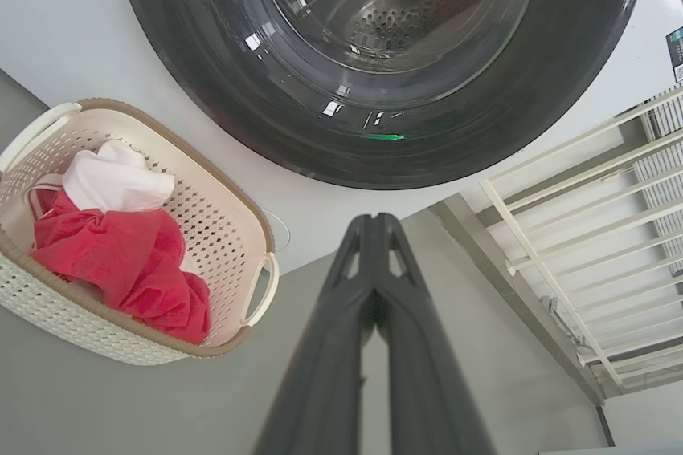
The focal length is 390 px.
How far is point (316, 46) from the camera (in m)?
0.455
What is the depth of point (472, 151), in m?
0.488
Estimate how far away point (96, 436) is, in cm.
40.0
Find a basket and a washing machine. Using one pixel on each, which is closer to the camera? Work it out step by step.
Basket: at (219, 219), depth ≈ 54.9 cm
Washing machine: at (376, 30), depth ≈ 46.2 cm
Depths: 46.2 < 54.9
Closer: washing machine
